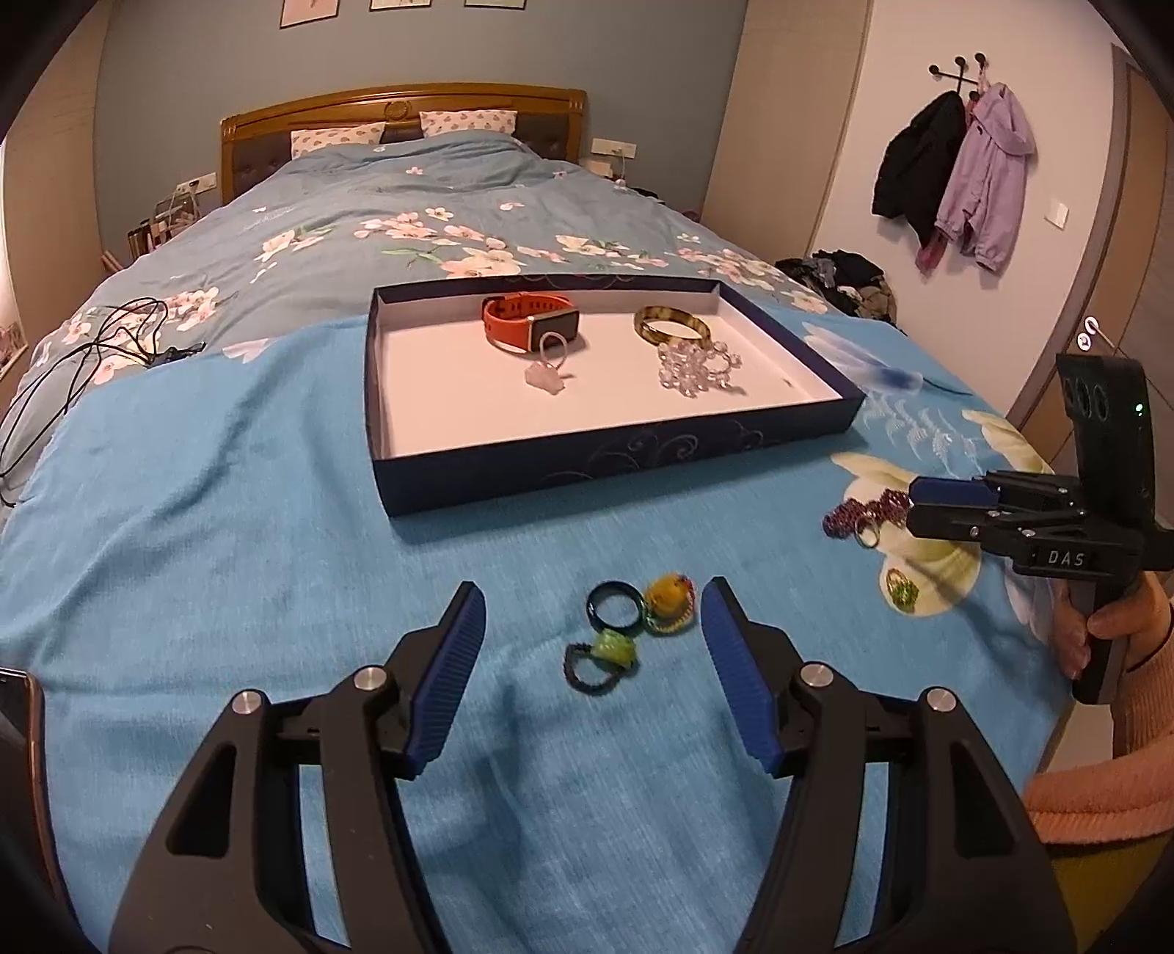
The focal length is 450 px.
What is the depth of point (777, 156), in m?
1.74
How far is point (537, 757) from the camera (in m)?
0.12
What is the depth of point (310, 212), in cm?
69.1
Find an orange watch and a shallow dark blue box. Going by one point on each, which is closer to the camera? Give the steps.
Orange watch: pixel (529, 323), depth ≈ 27.0 cm
Shallow dark blue box: pixel (610, 470), depth ≈ 21.2 cm
Compare the depths: 21.2 < 27.0
Answer: shallow dark blue box
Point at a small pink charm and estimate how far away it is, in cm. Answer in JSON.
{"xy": [547, 371], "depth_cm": 26.6}
